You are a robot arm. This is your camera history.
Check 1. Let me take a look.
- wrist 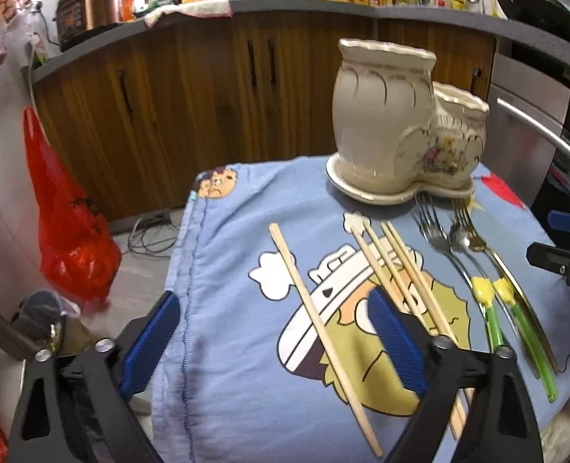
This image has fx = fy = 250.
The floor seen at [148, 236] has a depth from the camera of 0.912 metres.
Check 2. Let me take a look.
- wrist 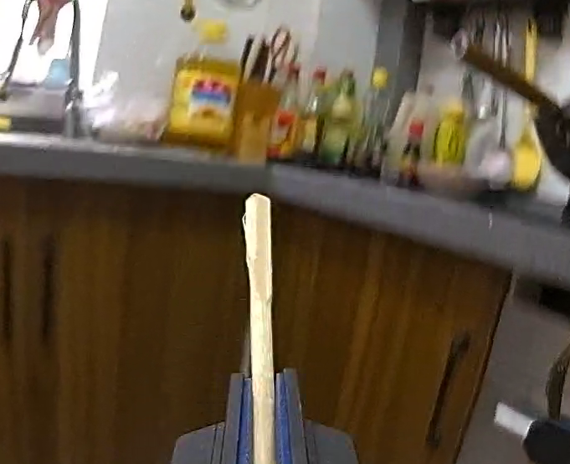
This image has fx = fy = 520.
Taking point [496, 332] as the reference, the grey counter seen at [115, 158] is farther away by 0.185 metres.
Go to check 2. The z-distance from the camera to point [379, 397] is 0.661 metres.
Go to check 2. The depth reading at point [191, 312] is 0.862 metres.
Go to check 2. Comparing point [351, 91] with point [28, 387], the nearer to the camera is point [28, 387].
